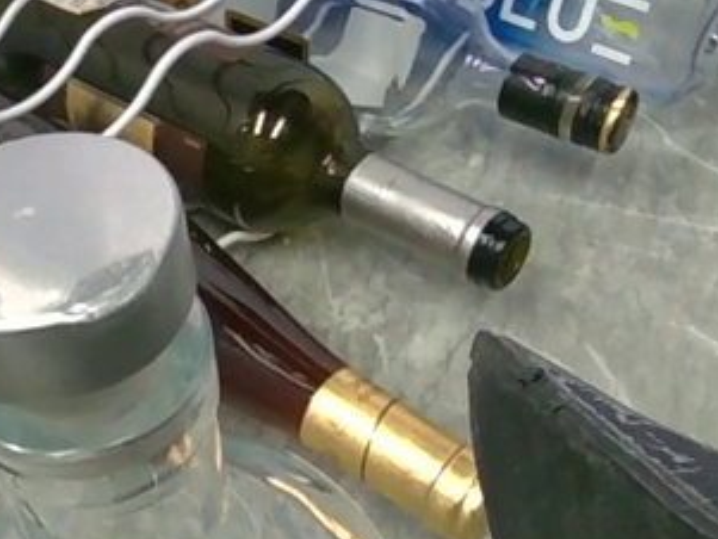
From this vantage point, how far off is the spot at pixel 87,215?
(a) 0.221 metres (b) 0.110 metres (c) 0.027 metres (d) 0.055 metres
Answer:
b
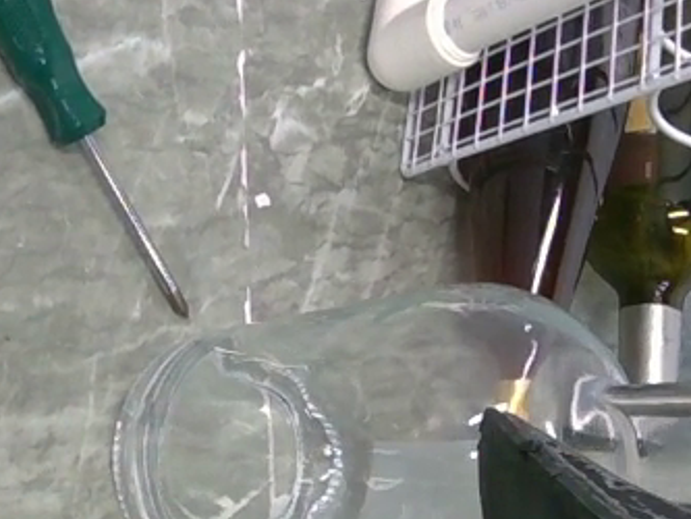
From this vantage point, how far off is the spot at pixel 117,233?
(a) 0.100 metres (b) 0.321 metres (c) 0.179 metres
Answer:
b
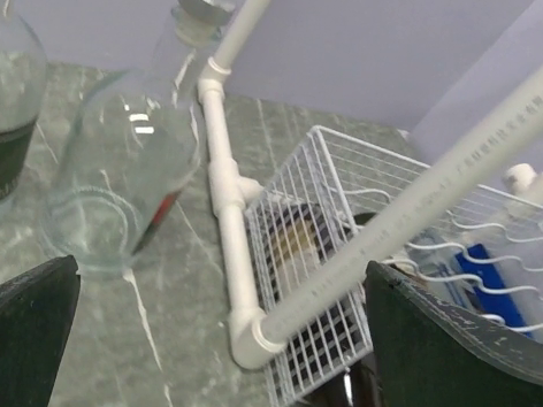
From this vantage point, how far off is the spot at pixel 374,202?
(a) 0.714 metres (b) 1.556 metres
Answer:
a
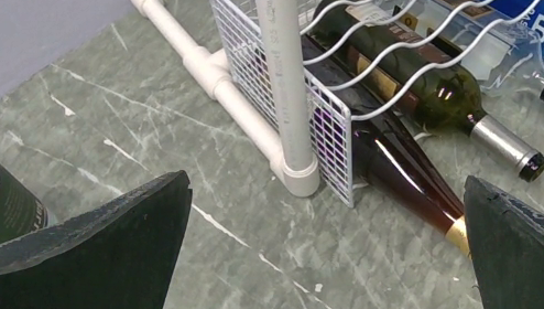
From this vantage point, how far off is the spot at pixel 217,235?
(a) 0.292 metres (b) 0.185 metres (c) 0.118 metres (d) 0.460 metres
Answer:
d
